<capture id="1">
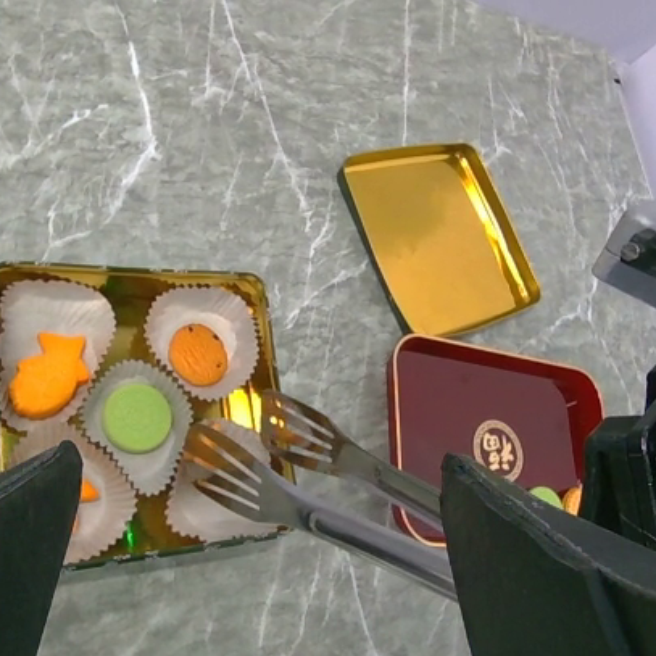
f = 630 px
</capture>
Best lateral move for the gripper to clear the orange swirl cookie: right.
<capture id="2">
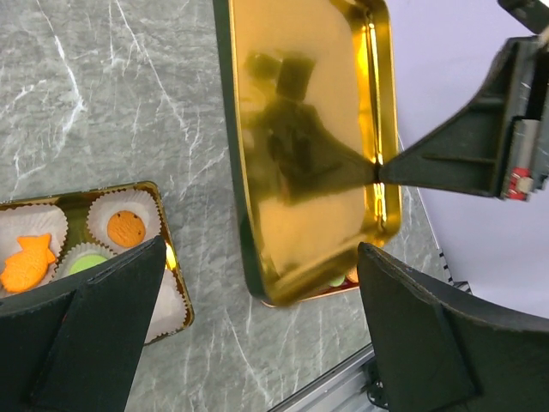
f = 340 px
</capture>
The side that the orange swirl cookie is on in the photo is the left.
